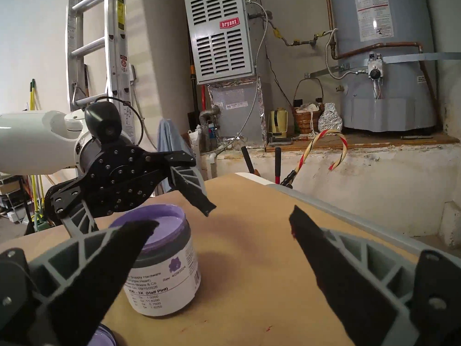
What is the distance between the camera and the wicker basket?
~148.6 cm
